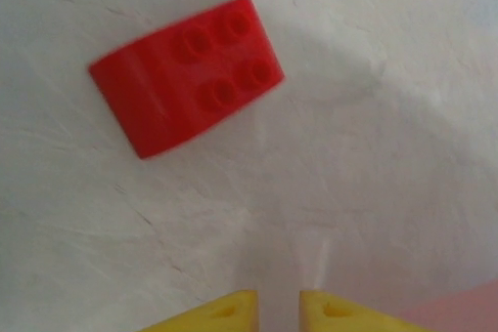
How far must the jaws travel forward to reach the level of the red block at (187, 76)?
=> The along-axis distance from the fingertips to the red block at (187, 76) works out to 48 millimetres.
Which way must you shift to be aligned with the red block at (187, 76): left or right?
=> With respect to the fingers, the red block at (187, 76) is located on the left.
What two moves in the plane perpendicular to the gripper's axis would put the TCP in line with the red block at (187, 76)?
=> Aligning the claw with the red block at (187, 76) in the gripper frame takes 26 millimetres left and 43 millimetres up.
